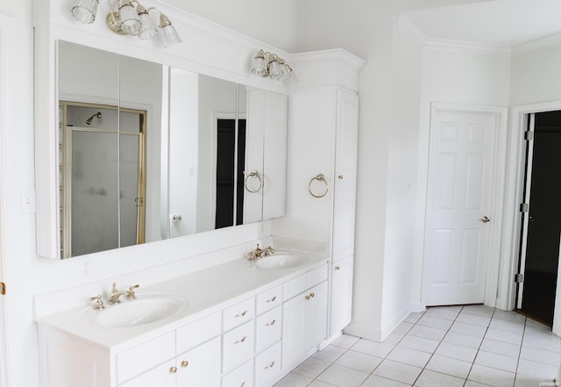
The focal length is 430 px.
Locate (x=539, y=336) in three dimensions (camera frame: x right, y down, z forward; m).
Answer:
(2.30, 1.27, 3.82)

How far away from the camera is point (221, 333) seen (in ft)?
7.59

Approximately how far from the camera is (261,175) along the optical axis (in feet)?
10.7

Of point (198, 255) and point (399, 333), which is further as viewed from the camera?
point (399, 333)

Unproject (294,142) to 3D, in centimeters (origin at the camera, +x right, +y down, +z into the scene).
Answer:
(11, -41, 350)

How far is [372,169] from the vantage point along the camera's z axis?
3.64 meters

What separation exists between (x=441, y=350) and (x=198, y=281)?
2.15m

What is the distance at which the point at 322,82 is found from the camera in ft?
11.0

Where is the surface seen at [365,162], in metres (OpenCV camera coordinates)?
(0.72, -0.26, 3.67)

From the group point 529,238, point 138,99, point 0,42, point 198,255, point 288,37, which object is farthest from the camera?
point 529,238

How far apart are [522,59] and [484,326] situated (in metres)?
2.68

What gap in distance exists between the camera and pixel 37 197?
6.41 ft

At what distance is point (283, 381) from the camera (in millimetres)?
2957

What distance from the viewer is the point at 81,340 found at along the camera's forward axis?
5.94ft

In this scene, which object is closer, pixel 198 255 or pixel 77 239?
pixel 77 239

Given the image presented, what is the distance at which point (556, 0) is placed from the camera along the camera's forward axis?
10.3 ft

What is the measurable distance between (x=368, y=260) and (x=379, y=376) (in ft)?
3.21

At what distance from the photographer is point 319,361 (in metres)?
3.27

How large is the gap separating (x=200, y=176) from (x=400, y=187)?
1981 millimetres

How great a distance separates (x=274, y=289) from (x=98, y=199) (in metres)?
1.22

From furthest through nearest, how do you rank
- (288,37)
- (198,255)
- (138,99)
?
1. (288,37)
2. (198,255)
3. (138,99)

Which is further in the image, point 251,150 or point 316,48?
point 316,48

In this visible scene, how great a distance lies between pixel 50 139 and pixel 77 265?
0.63 meters
